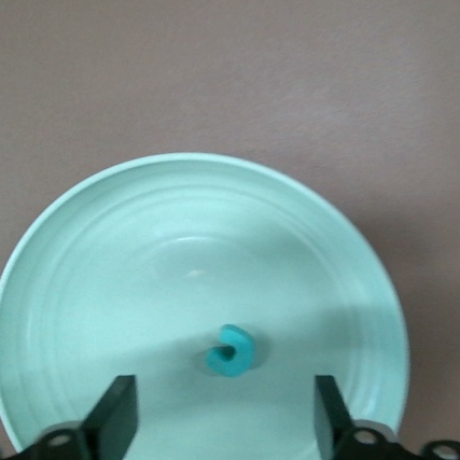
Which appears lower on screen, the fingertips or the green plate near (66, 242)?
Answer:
the fingertips
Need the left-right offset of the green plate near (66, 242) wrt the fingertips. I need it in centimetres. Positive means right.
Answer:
-7.9
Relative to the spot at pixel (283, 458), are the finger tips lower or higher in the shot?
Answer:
higher
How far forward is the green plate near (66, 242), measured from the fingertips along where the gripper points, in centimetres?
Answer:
4.2
